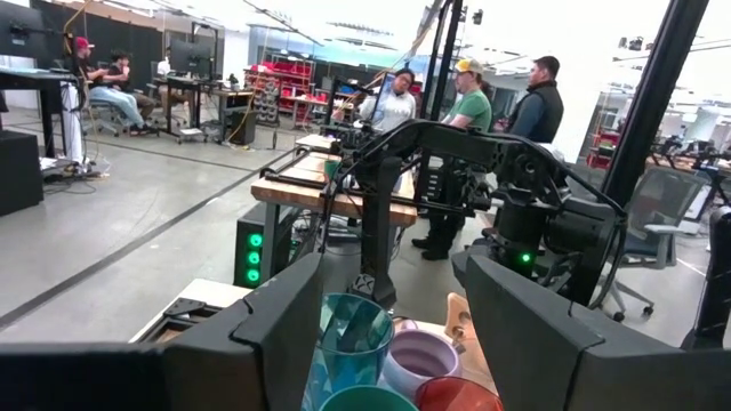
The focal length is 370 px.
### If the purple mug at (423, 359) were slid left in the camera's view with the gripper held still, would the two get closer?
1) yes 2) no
1)

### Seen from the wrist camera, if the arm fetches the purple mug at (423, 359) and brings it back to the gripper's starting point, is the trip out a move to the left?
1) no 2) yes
1)

